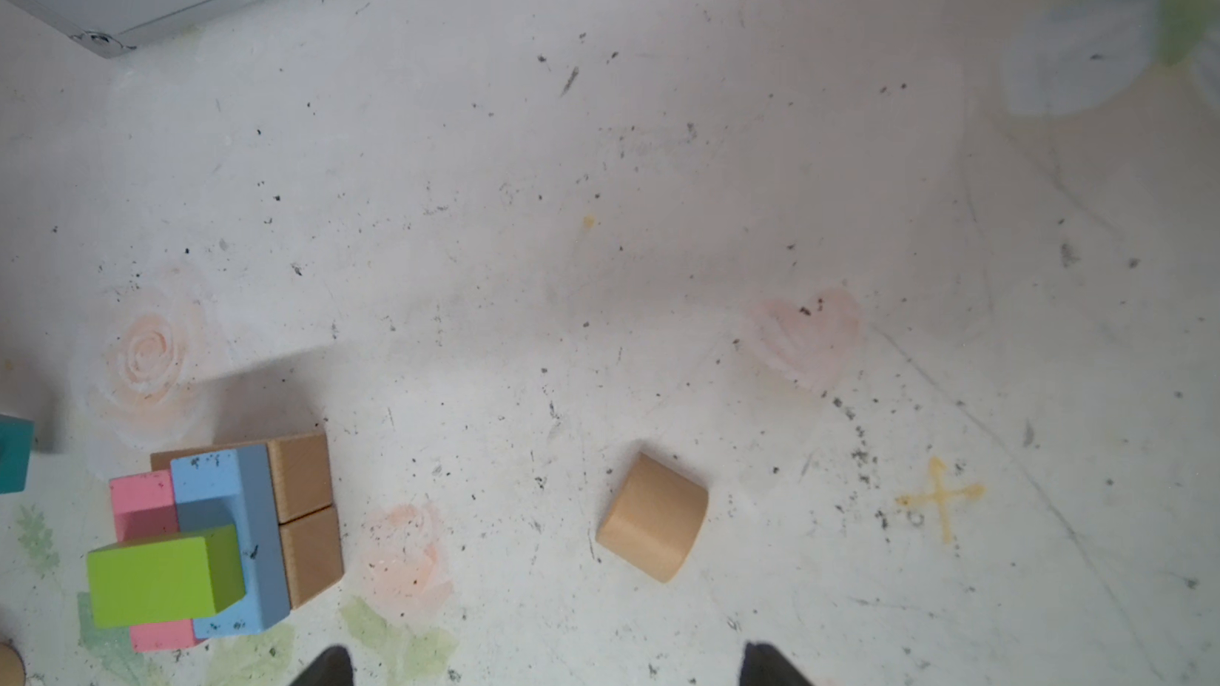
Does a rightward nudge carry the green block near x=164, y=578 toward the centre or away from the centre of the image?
Toward the centre.
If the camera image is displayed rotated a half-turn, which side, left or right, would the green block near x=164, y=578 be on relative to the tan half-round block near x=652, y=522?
Right.
